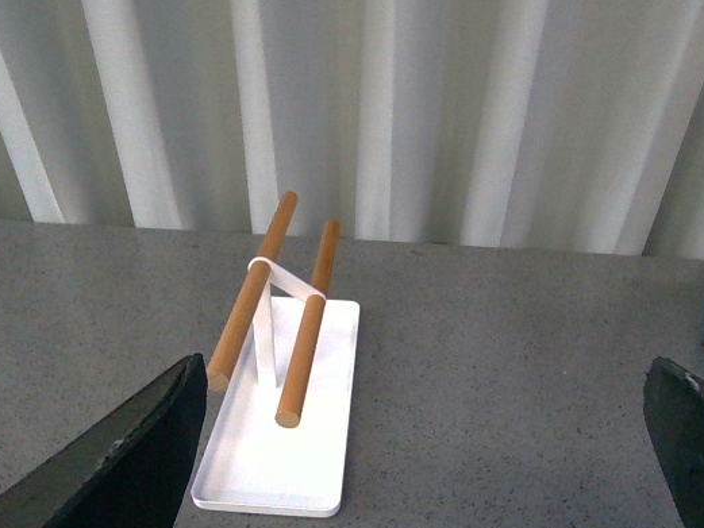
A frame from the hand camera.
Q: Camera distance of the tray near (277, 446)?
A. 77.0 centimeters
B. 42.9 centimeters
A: B. 42.9 centimeters
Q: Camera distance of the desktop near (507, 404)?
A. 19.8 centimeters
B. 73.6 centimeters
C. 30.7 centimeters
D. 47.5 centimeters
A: D. 47.5 centimeters
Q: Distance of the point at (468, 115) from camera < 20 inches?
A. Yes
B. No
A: B. No
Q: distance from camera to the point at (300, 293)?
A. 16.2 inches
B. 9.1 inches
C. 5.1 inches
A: A. 16.2 inches
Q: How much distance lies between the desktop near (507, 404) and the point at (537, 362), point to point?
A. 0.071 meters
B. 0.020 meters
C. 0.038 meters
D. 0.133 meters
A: A. 0.071 meters
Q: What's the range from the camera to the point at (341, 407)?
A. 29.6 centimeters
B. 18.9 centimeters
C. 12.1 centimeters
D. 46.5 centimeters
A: D. 46.5 centimeters
